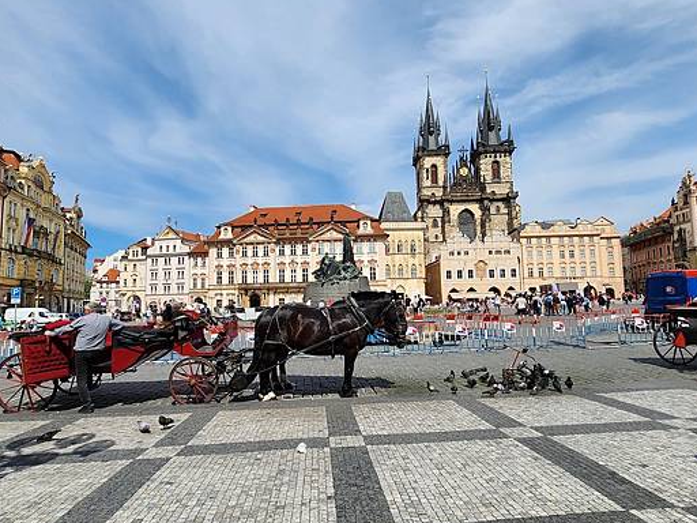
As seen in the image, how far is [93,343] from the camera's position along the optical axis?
7.36 metres

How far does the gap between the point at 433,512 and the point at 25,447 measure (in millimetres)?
4912

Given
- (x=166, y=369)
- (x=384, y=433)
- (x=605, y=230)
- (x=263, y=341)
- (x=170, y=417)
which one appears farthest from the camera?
(x=605, y=230)

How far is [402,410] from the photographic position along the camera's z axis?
715cm

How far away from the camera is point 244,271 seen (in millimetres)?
70225

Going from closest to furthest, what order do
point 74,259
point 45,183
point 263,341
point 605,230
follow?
1. point 263,341
2. point 45,183
3. point 74,259
4. point 605,230

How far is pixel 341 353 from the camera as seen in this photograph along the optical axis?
841cm

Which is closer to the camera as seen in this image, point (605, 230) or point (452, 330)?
point (452, 330)

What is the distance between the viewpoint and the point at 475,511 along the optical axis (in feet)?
11.8

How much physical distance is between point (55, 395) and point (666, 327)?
1425cm

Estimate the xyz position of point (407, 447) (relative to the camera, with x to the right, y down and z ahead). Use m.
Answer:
(0.66, 2.07, 5.28)

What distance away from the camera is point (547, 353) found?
48.1ft

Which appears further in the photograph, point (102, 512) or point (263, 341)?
point (263, 341)

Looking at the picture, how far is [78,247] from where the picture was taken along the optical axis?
227ft

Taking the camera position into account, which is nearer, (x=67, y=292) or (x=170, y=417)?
(x=170, y=417)

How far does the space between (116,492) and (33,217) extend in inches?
2200

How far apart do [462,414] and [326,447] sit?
8.01 ft

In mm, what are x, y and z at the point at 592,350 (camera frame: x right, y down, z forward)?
(7610, 2792, 14979)

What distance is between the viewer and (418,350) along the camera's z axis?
630 inches

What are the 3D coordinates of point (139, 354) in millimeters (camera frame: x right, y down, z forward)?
(-3431, 1536, 7755)

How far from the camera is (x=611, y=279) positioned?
257ft

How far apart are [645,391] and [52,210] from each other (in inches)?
2429

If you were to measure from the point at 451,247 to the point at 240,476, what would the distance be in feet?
247
